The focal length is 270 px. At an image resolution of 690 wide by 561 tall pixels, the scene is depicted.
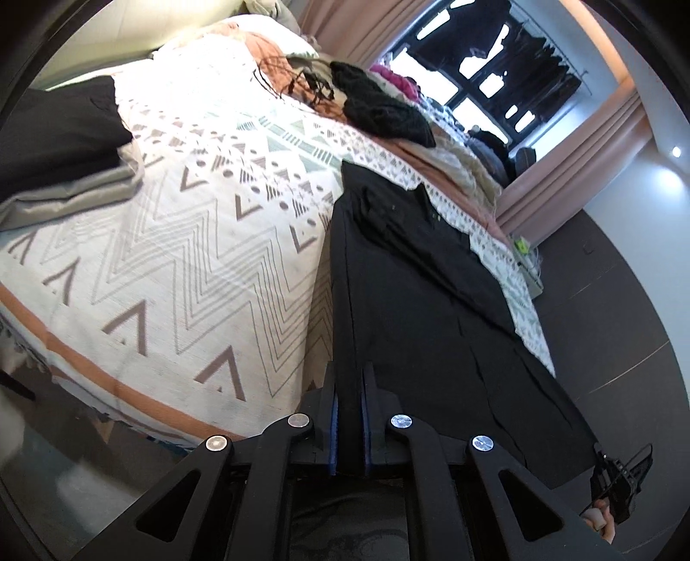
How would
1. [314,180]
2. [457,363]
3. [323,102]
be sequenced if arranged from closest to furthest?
[457,363] < [314,180] < [323,102]

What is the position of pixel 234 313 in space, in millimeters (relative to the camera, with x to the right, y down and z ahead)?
(-99, 11, 221)

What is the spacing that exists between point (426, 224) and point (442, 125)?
1.491m

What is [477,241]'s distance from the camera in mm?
870

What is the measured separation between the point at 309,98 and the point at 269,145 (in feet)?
1.631

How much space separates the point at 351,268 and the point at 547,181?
6.303 ft

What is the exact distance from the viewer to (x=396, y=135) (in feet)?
2.840

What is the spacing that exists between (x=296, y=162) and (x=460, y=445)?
1.681 feet

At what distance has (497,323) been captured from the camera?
53.2 centimetres

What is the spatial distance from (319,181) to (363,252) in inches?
7.48

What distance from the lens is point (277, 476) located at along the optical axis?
56 mm

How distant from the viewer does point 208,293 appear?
8.35 inches

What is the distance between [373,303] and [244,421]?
20.0cm

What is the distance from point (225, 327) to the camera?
0.208 meters

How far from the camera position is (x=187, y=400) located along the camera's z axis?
0.157 m

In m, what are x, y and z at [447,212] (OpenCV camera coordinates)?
(0.353, -0.309, 0.848)

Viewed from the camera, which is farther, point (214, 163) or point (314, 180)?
point (314, 180)

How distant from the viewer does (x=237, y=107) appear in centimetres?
44.9

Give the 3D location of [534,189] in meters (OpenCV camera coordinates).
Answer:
(1.338, -0.788, 1.421)

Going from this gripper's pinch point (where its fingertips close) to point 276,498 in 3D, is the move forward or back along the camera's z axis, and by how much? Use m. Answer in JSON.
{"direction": "back", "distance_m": 0.082}

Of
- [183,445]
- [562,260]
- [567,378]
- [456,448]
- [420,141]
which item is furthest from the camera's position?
[562,260]

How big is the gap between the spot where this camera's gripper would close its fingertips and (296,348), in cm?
11.8

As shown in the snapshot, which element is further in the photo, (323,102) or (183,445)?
(323,102)

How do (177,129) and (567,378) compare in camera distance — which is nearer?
(177,129)

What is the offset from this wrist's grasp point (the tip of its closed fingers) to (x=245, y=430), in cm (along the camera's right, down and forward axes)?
(-7.5, 6.2, 4.0)

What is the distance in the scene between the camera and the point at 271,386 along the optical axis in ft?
0.673

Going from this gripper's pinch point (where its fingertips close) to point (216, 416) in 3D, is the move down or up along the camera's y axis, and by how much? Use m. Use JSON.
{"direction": "down", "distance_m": 0.050}
